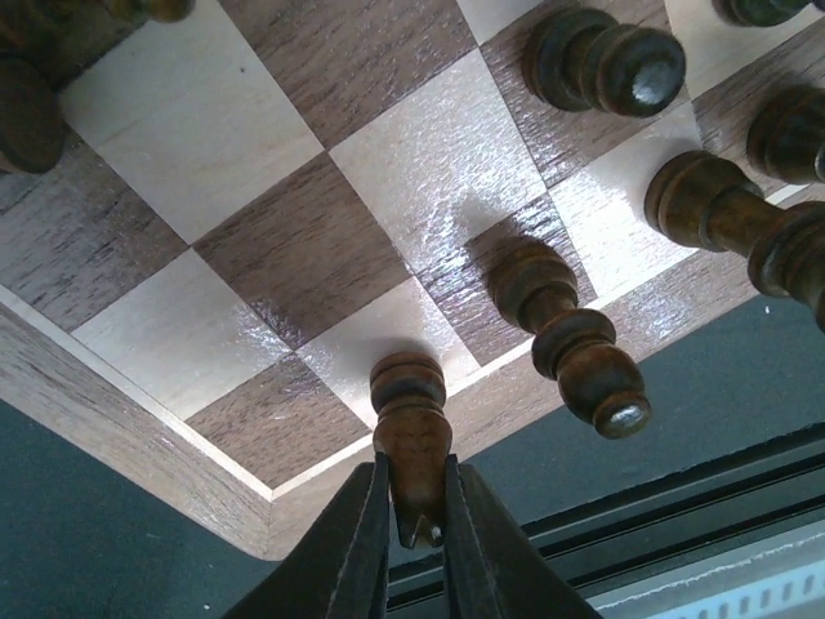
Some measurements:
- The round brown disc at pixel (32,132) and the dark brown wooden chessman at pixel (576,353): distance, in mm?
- 87 millimeters
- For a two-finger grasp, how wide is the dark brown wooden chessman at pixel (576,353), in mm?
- 14 millimeters
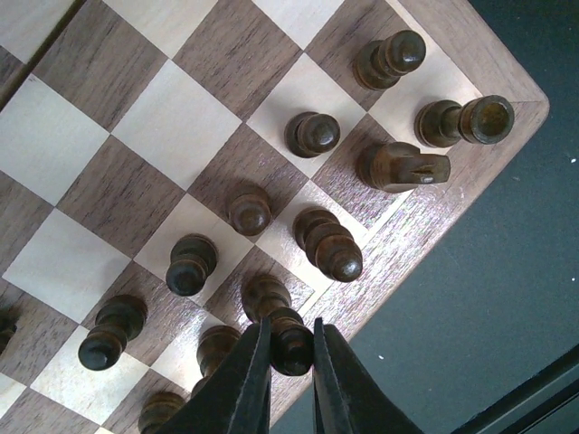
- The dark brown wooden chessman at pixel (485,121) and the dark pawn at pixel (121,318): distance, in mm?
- 125 millimeters
